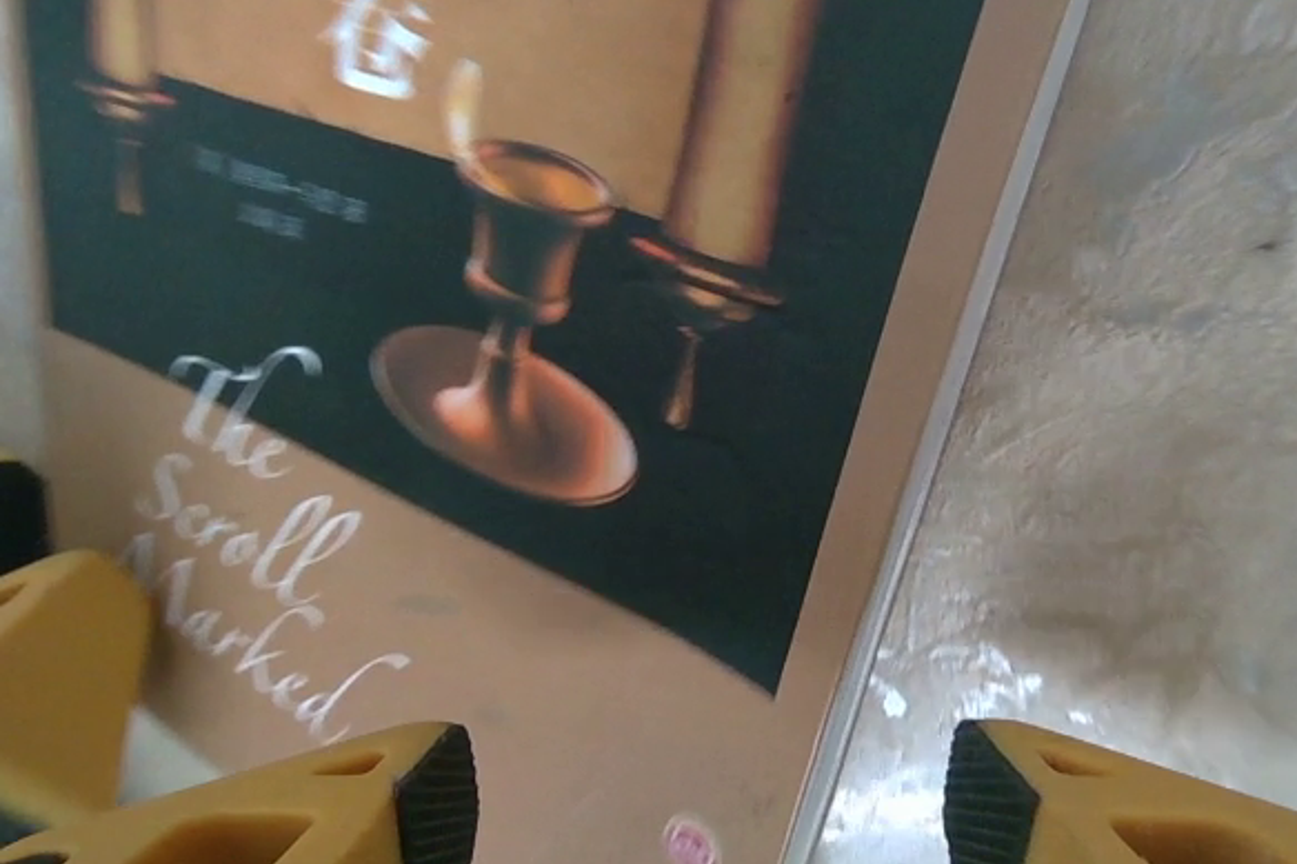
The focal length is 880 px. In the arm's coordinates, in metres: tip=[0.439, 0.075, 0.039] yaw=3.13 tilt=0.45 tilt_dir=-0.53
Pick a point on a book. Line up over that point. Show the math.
Book: pixel (487, 363)
Spot straight below the gripper: (764, 689)
Gap right in the picture ≈ -0.036 m
Gap up in the picture ≈ 0.039 m
Picture right, in the arm's axes = (cos(yaw), sin(yaw)) = (cos(3.13), sin(3.13)) = (-1.000, 0.012)
Picture up, in the arm's axes = (-sin(yaw), cos(yaw)) = (-0.012, -1.000)
Move = gap right * picture right + gap up * picture up = -0.036 * (-1.000, 0.012) + 0.039 * (-0.012, -1.000) = (0.036, -0.039) m
New position = tip + move = (0.439, 0.075) + (0.036, -0.039) = (0.475, 0.036) m
Length of the move = sqrt(0.036^2 + (-0.039)^2) = 0.053 m
Lined up before the move (within 0.02 m)? 0.053 >= 0.02, so no
